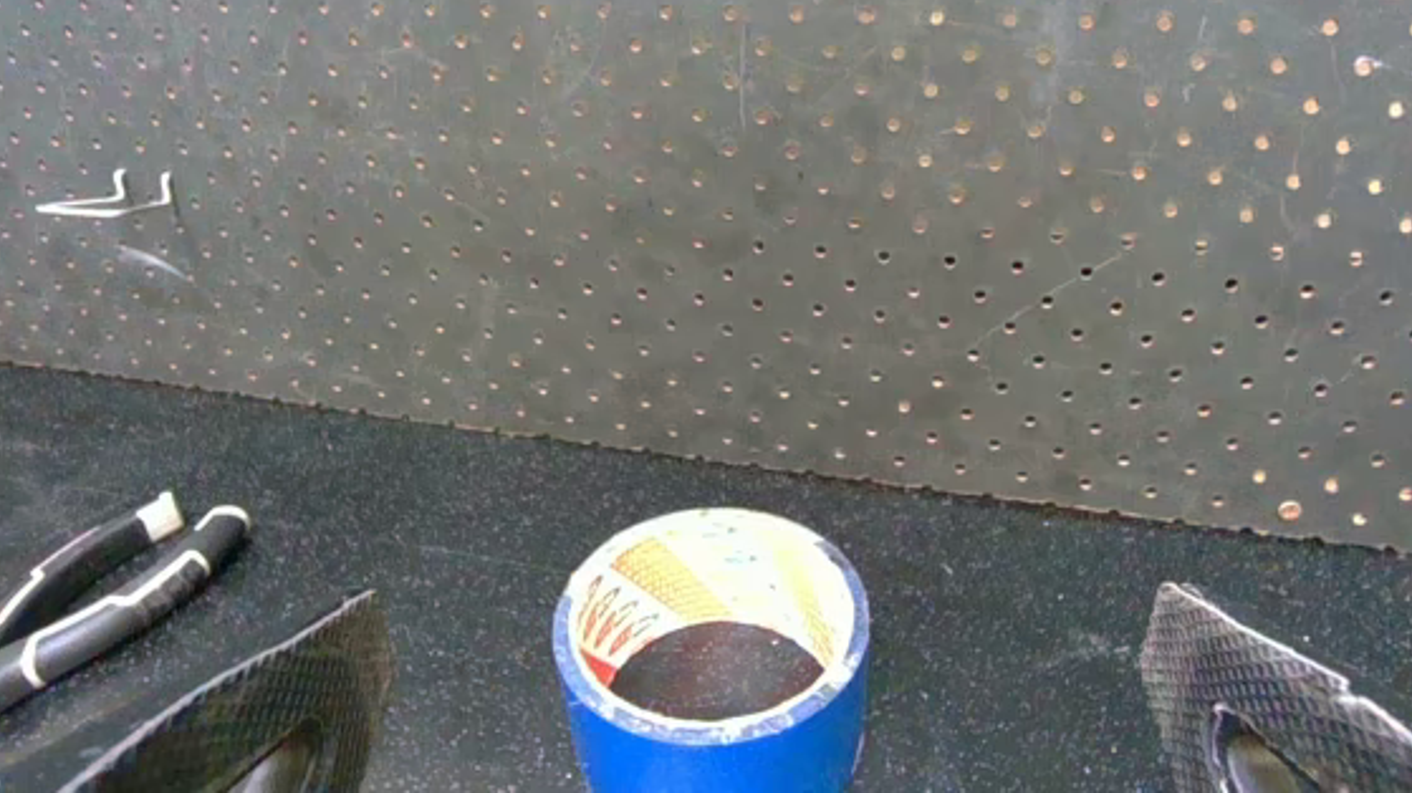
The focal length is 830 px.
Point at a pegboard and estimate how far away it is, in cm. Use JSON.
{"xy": [1072, 220], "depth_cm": 31.2}
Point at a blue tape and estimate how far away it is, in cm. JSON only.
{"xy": [786, 753], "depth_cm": 20.9}
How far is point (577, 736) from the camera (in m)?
0.23
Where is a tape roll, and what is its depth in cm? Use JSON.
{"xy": [713, 587], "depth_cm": 28.5}
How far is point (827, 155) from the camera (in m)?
0.33
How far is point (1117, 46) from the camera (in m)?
0.29
